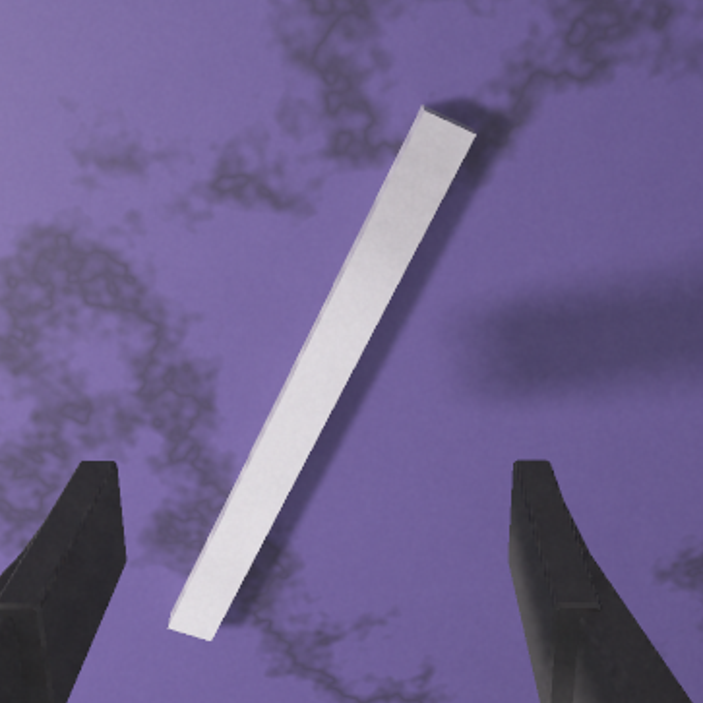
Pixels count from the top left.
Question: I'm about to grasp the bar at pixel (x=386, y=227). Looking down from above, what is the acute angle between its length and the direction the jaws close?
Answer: Roughly 65°

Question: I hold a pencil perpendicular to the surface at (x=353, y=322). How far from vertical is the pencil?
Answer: Roughly 0°

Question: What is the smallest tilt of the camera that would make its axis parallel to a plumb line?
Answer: Roughly 28°

